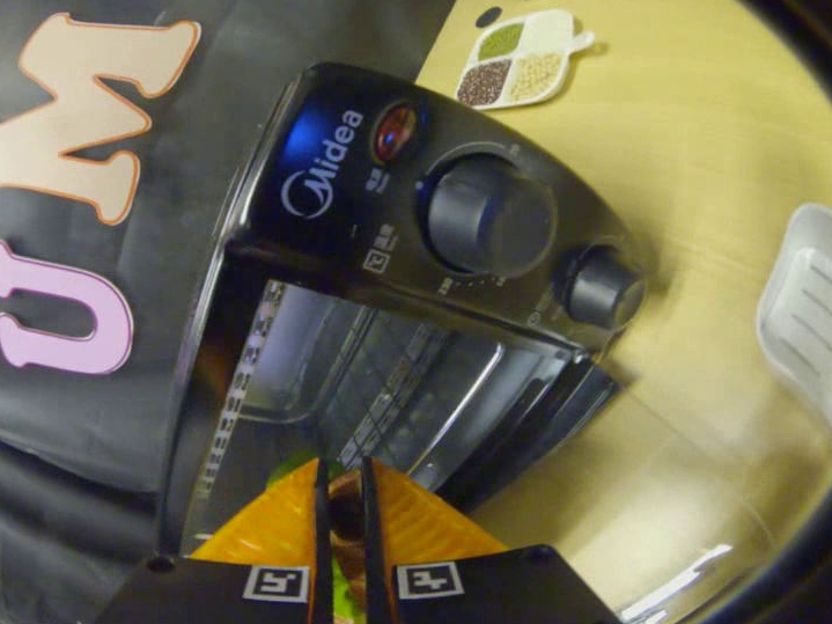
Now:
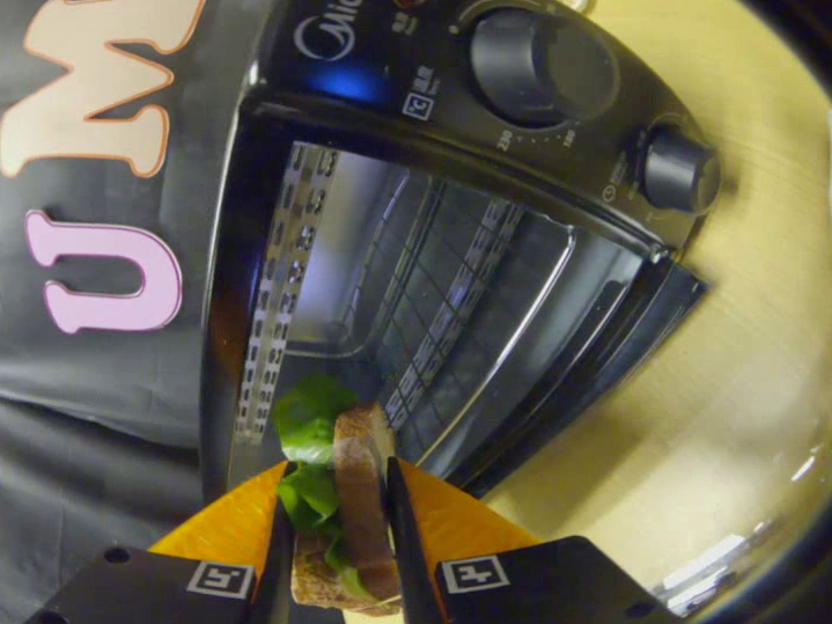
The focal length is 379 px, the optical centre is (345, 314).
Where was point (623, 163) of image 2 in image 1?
[550, 293]
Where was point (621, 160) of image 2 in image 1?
[549, 290]
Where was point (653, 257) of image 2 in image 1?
[575, 359]
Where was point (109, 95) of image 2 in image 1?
[87, 133]
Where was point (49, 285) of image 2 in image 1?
[1, 316]
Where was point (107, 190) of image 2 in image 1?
[70, 231]
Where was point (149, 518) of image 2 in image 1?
[88, 551]
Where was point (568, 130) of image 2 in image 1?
[501, 276]
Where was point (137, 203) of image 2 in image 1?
[98, 248]
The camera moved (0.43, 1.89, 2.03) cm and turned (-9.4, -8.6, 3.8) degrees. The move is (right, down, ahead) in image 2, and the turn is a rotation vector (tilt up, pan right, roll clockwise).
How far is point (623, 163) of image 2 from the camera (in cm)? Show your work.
Same point in image 1: (550, 293)
Lens distortion: too large to triangulate
Estimated depth: about 8.2 cm
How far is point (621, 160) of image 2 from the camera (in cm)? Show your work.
Same point in image 1: (549, 290)
Lens distortion: too large to triangulate
Estimated depth: about 8.1 cm
